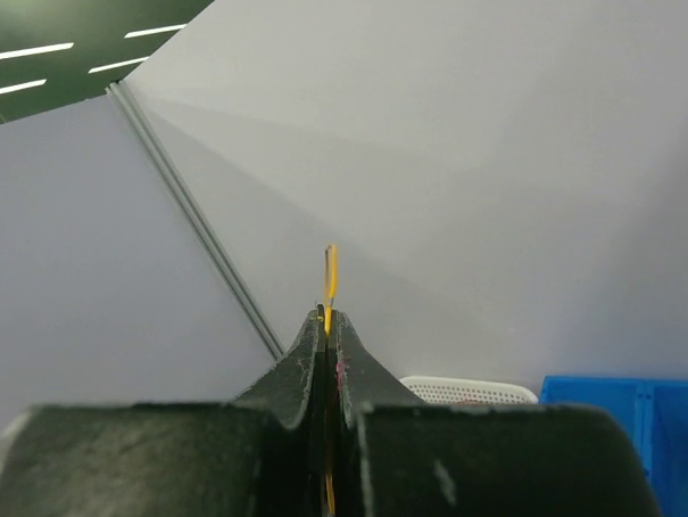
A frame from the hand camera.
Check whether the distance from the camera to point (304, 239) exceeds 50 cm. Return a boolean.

true

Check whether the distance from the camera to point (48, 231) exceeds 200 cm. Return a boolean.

false

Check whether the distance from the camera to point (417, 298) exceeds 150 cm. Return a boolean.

false

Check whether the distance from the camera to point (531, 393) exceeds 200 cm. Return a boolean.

false

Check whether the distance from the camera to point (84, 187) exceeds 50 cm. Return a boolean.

true

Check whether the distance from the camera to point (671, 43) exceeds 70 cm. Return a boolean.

false

